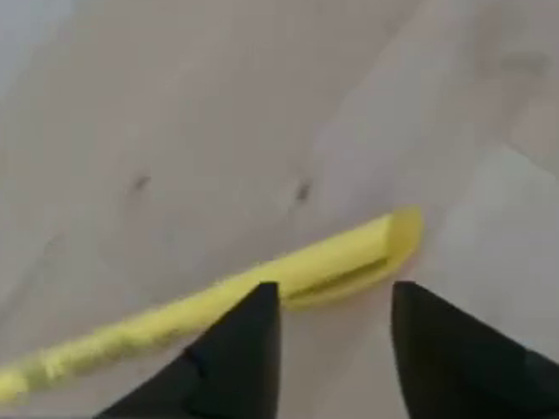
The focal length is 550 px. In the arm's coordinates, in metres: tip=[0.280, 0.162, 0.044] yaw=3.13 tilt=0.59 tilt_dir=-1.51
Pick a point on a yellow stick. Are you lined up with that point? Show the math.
Yellow stick: at (325, 271)
Spot straight below the gripper: (334, 322)
Gap right in the image ~ -0.002 m
Gap up in the image ~ 0.014 m
Image right, in the arm's axes = (cos(yaw), sin(yaw)) = (cos(3.13), sin(3.13)) = (-1.000, 0.012)
Image up, in the arm's axes = (-sin(yaw), cos(yaw)) = (-0.012, -1.000)
Move = gap right * image right + gap up * image up = -0.002 * (-1.000, 0.012) + 0.014 * (-0.012, -1.000) = (0.002, -0.014) m
Target = tip + move = (0.280, 0.162) + (0.002, -0.014) = (0.282, 0.148) m
Distance to move = sqrt(0.002**2 + (-0.014)**2) = 0.014 m
Lined up (within 0.02 m)? 0.014 < 0.02, so yes
